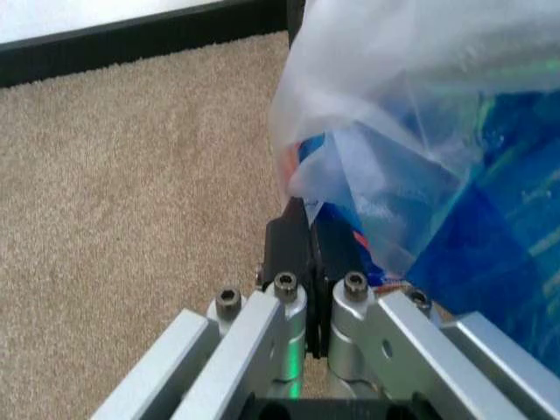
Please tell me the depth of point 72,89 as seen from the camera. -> 43.4 cm.
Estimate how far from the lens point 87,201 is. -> 36.8 cm.
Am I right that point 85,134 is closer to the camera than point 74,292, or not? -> No.
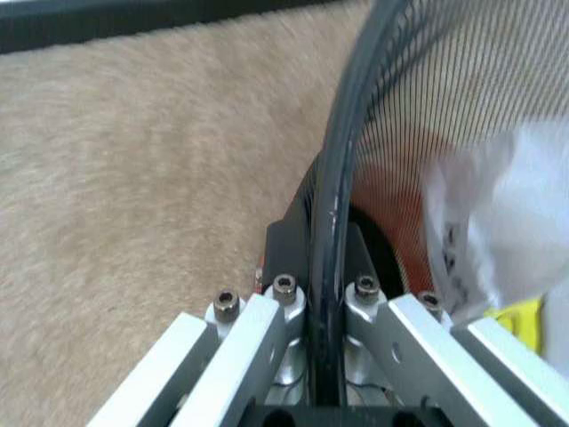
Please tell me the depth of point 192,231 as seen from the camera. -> 34.0 cm.
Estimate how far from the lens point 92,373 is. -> 30.4 cm.
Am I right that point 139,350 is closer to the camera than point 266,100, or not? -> Yes.
